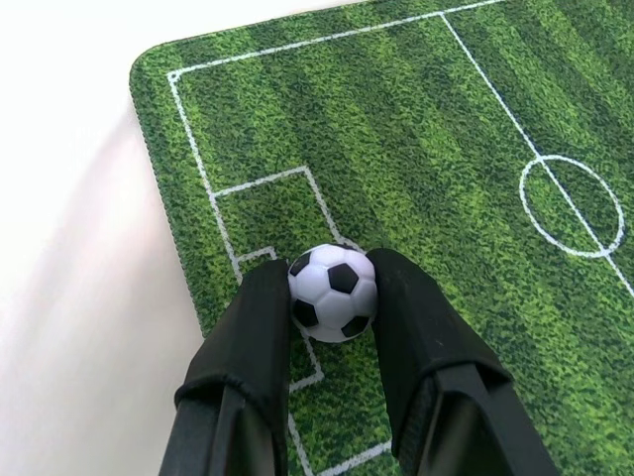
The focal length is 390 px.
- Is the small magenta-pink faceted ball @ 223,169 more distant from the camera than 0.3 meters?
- I can't spot any small magenta-pink faceted ball.
- Locate a ball with one point.
- 333,292
- What's the camera's distance to the mat @ 416,130? Use a full sentence.
- The mat @ 416,130 has a depth from the camera of 0.132 meters.
- In this photo, does the spot at 585,186 lie less than 0.2 meters from the point the shot was taken from?
- Yes.
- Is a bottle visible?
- No.
